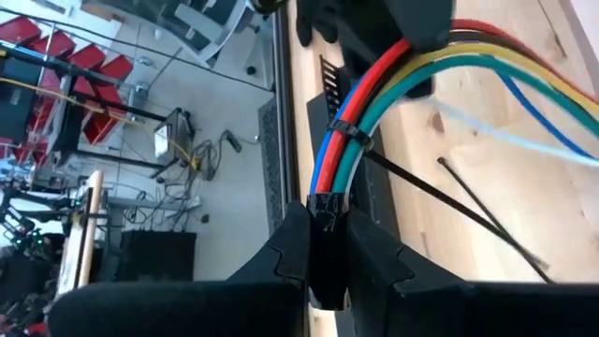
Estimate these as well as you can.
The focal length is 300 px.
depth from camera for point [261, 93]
Maybe 2.164 metres.

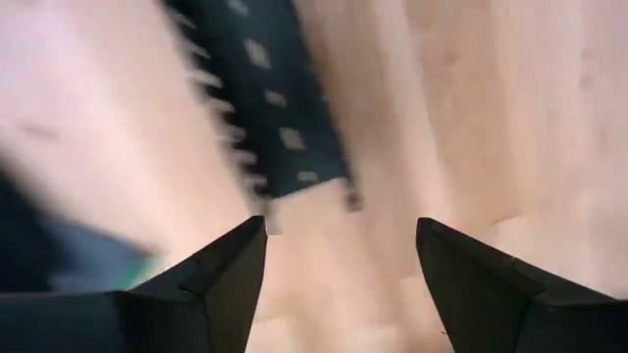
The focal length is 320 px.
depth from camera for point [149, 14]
Maybe 0.161 metres.

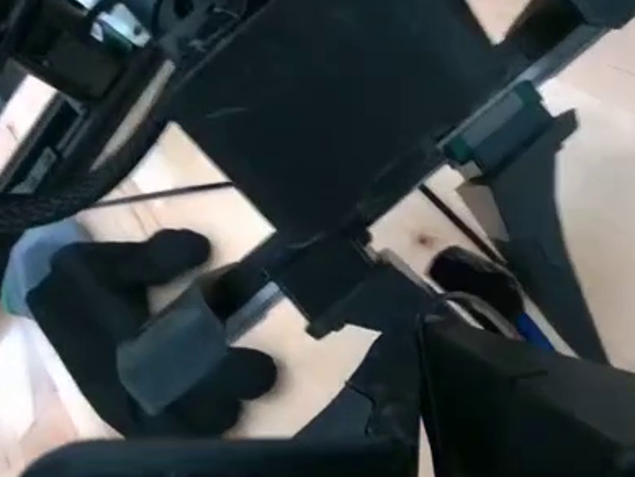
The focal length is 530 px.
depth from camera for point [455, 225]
Maybe 0.238 metres.

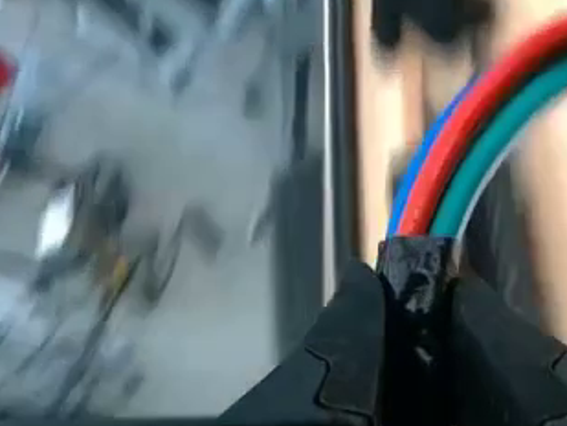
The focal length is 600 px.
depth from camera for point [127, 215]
Maybe 2.906 metres.

